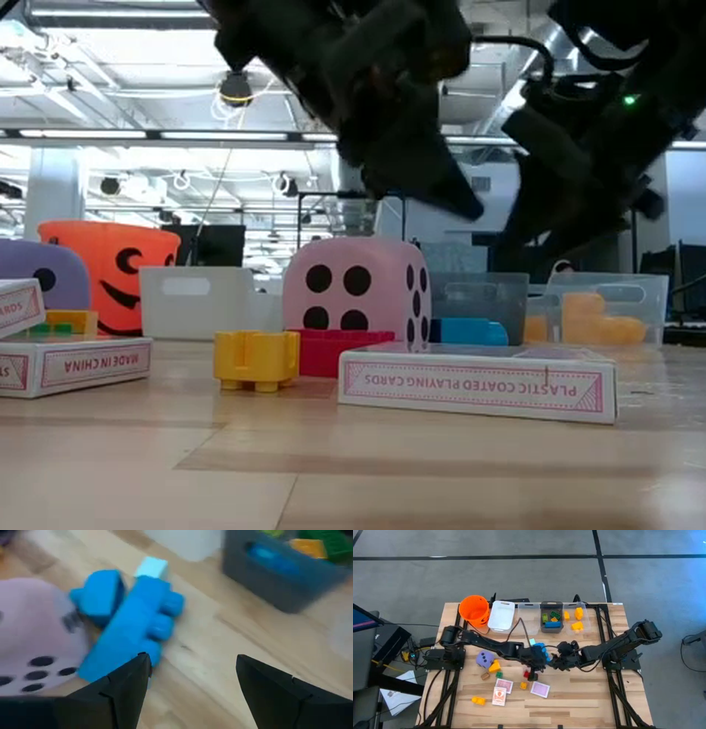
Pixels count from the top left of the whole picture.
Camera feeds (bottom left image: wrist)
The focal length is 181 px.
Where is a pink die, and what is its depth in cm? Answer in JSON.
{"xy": [33, 640], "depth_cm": 13.0}
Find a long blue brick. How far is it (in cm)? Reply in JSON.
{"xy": [132, 635], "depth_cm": 17.8}
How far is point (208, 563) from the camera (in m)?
0.26
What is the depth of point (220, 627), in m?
0.21
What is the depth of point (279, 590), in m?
0.20
